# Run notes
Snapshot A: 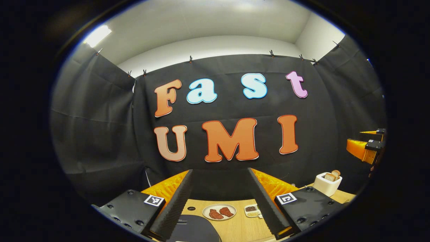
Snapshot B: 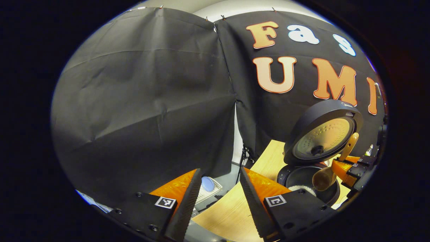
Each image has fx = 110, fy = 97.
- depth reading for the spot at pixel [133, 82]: 372 millimeters
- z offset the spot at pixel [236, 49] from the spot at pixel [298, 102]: 212 millimeters
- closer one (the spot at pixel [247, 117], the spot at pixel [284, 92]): The spot at pixel [284, 92]
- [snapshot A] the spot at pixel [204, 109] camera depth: 790 millimeters
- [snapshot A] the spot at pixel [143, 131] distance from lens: 916 millimeters
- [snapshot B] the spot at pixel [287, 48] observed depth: 498 millimeters
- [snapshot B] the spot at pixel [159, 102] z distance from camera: 483 millimeters
